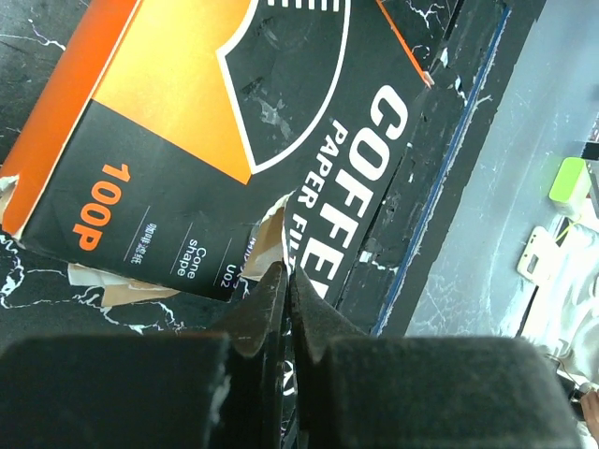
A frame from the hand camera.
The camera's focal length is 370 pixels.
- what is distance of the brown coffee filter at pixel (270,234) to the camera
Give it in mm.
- 146 mm
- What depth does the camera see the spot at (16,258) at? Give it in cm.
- 13.7 cm
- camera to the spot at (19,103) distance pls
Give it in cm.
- 12.5 cm
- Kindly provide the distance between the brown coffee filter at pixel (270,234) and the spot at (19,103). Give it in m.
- 0.099 m
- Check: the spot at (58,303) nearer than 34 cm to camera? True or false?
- true
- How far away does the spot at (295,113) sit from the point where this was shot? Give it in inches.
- 5.4 in
